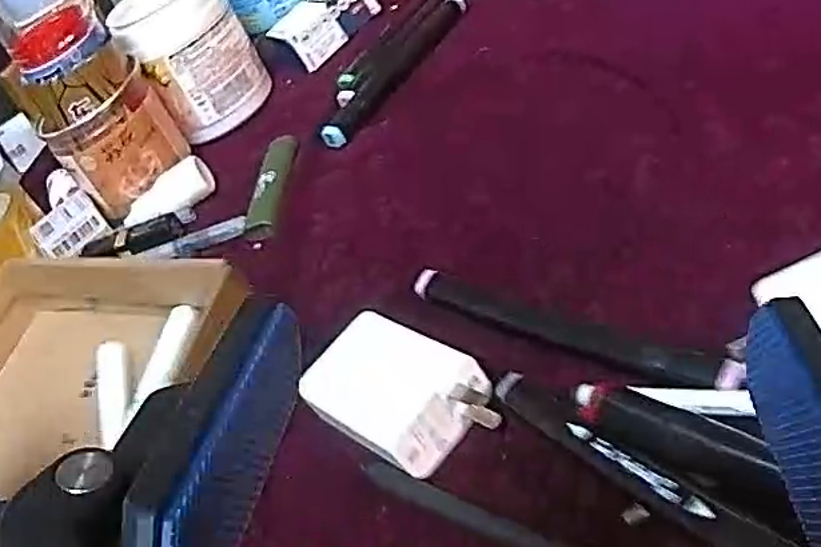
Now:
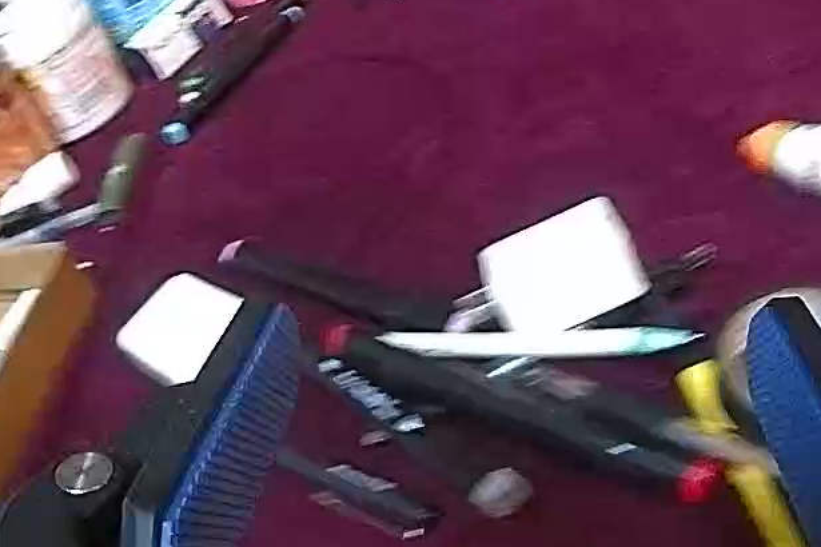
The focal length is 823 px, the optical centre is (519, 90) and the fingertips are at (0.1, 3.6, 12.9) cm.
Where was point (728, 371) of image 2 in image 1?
out of view
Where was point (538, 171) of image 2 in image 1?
[783, 192]
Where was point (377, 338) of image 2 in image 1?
[637, 396]
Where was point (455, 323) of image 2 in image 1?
[728, 377]
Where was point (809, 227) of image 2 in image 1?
out of view
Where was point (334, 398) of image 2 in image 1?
[584, 468]
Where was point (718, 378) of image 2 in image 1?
out of view
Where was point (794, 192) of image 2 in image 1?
out of view
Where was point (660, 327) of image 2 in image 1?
out of view
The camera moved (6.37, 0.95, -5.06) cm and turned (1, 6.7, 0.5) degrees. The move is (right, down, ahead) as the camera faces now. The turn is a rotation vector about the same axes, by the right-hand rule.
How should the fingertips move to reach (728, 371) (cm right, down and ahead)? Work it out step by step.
In image 1: out of view, so can't triangulate
Depth ≈ 25.2 cm
Right of the camera ≈ 6.8 cm
Down from the camera ≈ 9.2 cm
Offset = (right, down, depth) - fingertips = (6.8, 9.2, 25.2) - (0.1, 3.6, 12.9) = (6.7, 5.6, 12.3) cm
Is that point where the fingertips would close? no
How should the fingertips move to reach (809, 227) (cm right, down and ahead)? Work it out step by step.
In image 1: out of view, so can't triangulate
Depth ≈ 30.9 cm
Right of the camera ≈ 11.5 cm
Down from the camera ≈ 5.5 cm
Offset = (right, down, depth) - fingertips = (11.5, 5.5, 30.9) - (0.1, 3.6, 12.9) = (11.4, 1.9, 18.0) cm
Is that point where the fingertips would close? no
